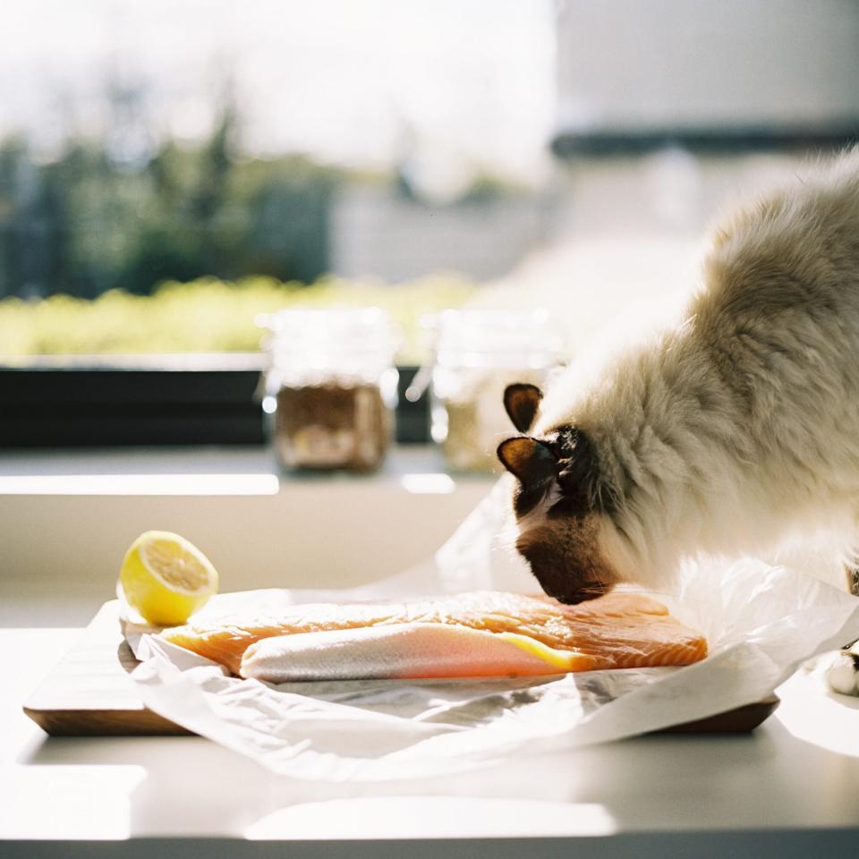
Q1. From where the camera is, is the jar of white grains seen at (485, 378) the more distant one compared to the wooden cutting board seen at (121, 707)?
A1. Yes

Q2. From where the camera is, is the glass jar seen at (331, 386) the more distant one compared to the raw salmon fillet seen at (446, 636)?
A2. Yes

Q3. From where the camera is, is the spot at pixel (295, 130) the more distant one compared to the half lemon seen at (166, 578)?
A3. Yes

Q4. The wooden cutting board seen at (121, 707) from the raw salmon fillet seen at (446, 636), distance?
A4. My estimate is 190 millimetres.

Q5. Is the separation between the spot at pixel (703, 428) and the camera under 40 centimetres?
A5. No

